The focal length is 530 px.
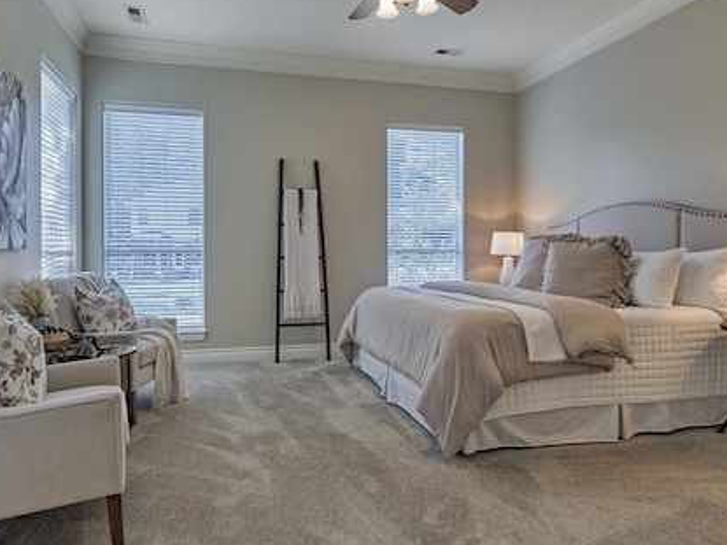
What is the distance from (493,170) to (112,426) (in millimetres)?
4717

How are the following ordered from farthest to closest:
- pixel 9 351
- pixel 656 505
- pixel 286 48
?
pixel 286 48 > pixel 656 505 > pixel 9 351

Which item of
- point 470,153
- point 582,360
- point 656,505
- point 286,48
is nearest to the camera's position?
point 656,505

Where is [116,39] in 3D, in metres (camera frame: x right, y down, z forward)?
(-2.13, -2.01, 4.37)

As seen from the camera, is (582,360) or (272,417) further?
(272,417)

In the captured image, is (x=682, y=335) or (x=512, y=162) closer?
(x=682, y=335)

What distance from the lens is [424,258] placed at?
18.0 ft

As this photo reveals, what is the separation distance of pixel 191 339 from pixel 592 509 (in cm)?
354

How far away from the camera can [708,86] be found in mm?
3552

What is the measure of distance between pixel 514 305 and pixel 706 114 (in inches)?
77.7

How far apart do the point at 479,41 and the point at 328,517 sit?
4.03 meters

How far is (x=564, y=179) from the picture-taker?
4.97 m

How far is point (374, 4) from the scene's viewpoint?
2.96 m

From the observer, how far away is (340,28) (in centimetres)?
423

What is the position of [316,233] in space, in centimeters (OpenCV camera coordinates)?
(-46, -37, 498)

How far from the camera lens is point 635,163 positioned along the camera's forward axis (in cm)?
417

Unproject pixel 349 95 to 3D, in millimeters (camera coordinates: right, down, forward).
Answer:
(-145, -1741, 5089)

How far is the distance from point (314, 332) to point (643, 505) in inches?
128

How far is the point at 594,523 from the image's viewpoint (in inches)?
84.0

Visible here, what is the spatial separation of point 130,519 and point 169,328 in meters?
1.83

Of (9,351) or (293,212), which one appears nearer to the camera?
(9,351)

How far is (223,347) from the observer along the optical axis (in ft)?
15.8

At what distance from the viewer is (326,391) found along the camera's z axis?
391 centimetres
